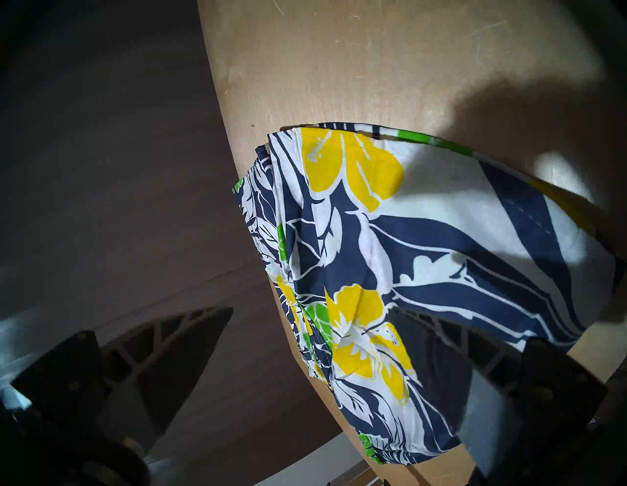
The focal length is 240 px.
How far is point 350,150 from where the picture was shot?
0.169 m

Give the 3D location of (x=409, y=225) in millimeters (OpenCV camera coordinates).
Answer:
(63, -9, 148)

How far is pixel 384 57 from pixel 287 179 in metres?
0.166

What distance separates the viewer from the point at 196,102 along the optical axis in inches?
32.81

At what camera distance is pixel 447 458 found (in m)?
0.216

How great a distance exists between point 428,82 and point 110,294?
4.262 feet

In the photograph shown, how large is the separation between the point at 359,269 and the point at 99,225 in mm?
1074

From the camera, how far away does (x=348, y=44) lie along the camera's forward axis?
0.445ft

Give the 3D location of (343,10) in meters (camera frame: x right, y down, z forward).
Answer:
(0.021, -0.144, 0.125)

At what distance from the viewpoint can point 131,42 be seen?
0.620m

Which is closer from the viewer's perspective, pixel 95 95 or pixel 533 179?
pixel 533 179

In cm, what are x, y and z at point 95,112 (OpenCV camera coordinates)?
(-74.9, -44.5, 66.6)

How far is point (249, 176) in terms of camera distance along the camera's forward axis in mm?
430

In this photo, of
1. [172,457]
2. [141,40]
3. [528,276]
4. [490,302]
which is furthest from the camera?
[172,457]

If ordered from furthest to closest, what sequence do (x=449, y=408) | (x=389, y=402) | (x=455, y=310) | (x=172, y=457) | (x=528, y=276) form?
(x=172, y=457) → (x=389, y=402) → (x=455, y=310) → (x=528, y=276) → (x=449, y=408)

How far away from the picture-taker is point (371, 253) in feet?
0.647

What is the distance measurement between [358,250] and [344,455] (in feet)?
5.331

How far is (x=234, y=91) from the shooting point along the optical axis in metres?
0.343

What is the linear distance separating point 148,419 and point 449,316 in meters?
0.161

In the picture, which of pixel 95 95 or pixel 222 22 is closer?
pixel 222 22

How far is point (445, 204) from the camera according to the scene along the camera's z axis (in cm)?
12.1

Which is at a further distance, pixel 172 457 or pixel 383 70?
pixel 172 457

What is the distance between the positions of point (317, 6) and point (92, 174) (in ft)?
3.320
